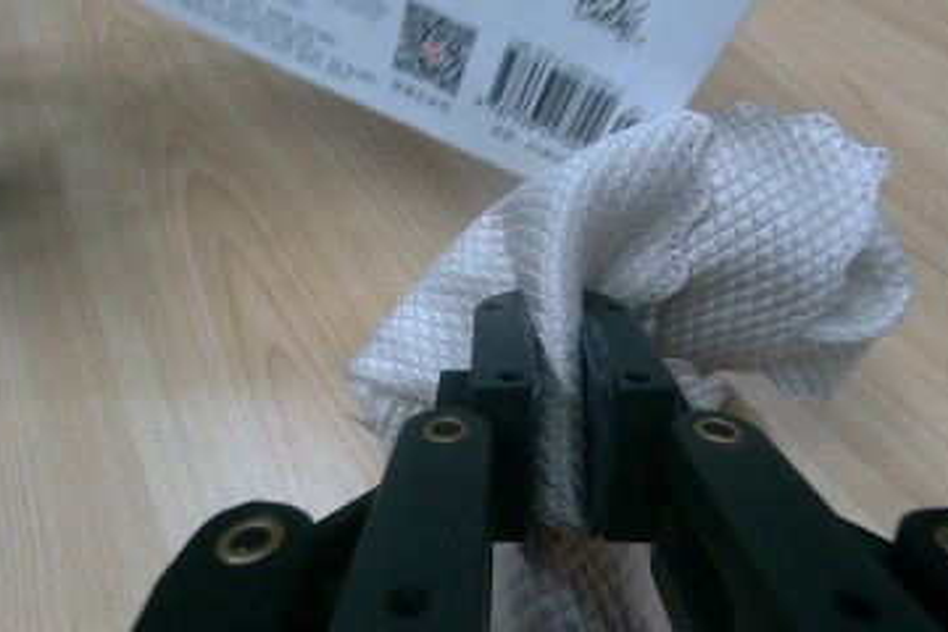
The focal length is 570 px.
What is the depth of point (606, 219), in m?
0.103
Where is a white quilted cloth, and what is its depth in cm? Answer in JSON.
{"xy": [707, 217], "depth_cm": 10.2}
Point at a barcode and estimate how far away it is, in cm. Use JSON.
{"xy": [549, 96], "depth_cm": 14.4}
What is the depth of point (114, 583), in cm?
14.7
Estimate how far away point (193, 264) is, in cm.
19.7
